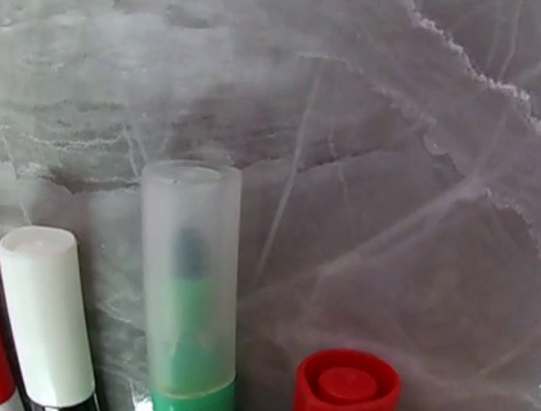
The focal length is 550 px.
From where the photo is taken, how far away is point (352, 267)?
0.279 ft

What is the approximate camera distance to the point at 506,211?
0.252 ft

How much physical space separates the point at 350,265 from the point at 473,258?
19 mm

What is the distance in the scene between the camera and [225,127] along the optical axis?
8.5 centimetres

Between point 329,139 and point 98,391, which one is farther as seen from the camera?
point 98,391

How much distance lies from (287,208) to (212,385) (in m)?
0.032

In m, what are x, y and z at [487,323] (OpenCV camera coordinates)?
(0.035, 0.019, 0.082)

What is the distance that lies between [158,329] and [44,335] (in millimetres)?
22

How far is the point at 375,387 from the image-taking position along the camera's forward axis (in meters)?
0.079

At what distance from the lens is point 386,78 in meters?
0.077

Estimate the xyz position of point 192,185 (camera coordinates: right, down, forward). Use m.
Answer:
(-0.012, -0.003, 0.082)

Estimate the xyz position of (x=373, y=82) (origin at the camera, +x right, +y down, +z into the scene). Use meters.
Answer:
(0.015, -0.018, 0.077)

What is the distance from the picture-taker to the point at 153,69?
0.280ft

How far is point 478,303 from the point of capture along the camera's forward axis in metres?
0.081

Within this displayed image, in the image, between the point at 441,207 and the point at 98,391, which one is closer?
the point at 441,207

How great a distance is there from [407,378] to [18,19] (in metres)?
0.096

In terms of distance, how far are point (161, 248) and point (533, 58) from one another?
0.064 metres

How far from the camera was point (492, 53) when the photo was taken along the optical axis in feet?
0.235

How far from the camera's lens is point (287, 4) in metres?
0.078

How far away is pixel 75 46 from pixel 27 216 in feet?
0.113

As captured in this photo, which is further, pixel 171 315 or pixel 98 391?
pixel 98 391
